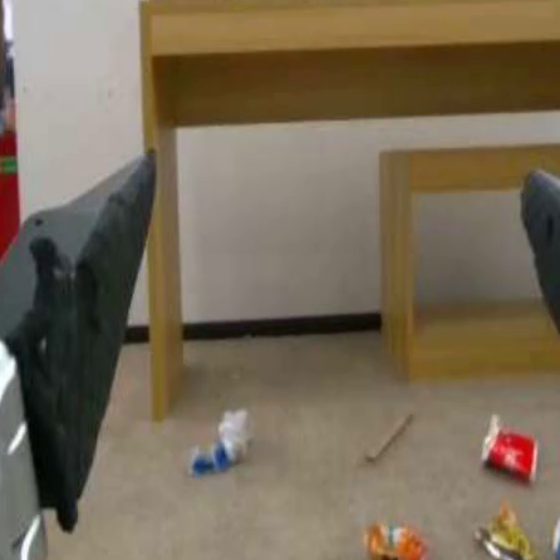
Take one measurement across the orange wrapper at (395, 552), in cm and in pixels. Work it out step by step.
Actual span ≈ 8.8 cm
Edges: (367, 551), (426, 555)
Span in the image = √((426 − 367)² + (555 − 551)²) = 59 px
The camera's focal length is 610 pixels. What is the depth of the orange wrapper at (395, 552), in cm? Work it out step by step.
Depth = focal length × actual span ÷ span in the image = 610 × 8.8 ÷ 59 = 91.0 cm
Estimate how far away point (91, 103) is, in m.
2.04
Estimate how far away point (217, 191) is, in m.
2.08
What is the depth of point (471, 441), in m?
1.30
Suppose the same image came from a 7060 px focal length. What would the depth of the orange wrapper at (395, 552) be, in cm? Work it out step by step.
Depth = focal length × actual span ÷ span in the image = 7060 × 8.8 ÷ 59 = 1053.0 cm
